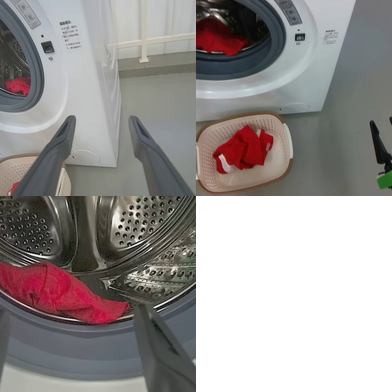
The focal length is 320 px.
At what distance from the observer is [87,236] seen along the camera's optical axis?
1.818ft

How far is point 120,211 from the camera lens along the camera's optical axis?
543mm

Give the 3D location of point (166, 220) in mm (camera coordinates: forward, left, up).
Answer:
(567, -124, 132)

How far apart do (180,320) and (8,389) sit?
17.6 centimetres

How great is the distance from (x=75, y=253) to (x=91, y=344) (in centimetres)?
28.2

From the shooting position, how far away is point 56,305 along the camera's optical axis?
33.7 cm

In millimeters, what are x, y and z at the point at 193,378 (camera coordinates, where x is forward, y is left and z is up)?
(77, -22, -19)

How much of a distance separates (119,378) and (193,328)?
0.273ft

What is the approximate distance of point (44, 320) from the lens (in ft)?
1.080

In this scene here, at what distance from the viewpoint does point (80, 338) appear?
0.318 metres

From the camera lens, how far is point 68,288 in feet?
1.114

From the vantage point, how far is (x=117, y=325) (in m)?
0.338

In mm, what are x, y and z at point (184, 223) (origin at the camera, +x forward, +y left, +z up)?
(559, -153, 124)

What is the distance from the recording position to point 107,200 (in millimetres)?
529

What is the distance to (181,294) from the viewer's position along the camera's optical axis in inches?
13.42

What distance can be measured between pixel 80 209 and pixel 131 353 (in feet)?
1.008
